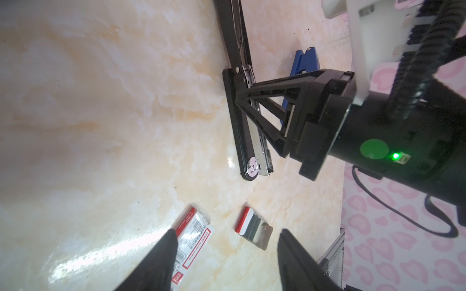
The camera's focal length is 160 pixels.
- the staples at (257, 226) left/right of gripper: right
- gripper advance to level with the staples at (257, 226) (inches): 4.7
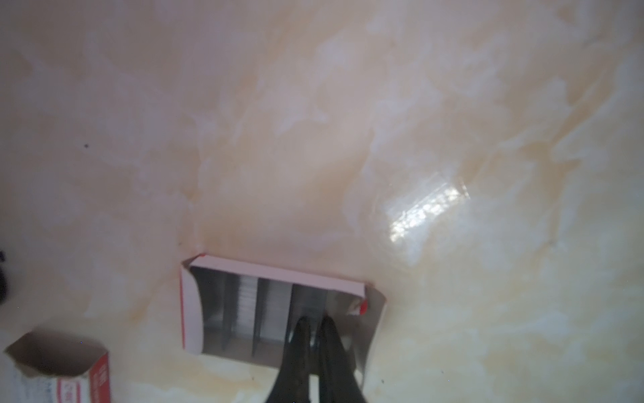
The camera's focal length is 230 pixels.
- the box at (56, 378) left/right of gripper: left
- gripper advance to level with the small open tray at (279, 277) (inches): 0.2
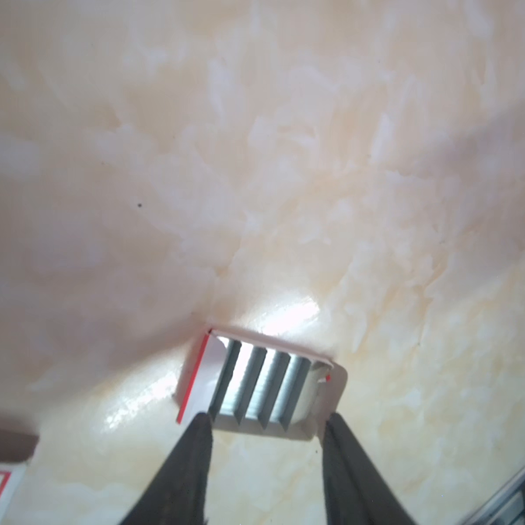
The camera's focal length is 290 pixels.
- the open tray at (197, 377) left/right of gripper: left
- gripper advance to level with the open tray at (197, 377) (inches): 1.3
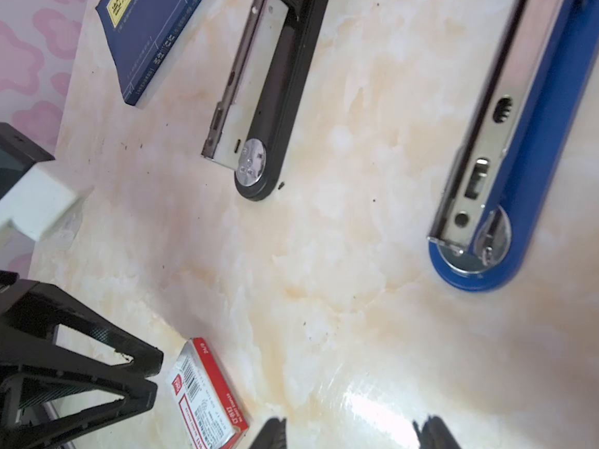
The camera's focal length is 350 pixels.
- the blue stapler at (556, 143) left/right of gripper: right
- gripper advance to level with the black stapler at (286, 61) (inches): 6.8
